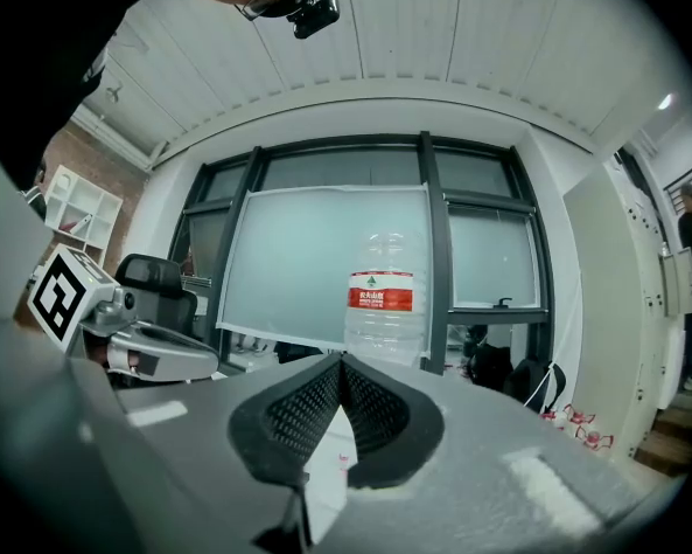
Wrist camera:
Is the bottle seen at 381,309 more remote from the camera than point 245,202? no
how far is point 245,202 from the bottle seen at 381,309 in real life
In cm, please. 161.8 centimetres
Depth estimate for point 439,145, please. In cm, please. 126.2 centimetres
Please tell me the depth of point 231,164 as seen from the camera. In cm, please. 164.8 centimetres
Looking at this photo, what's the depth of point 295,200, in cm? 135.4 centimetres
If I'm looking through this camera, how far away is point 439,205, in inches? 41.9 inches
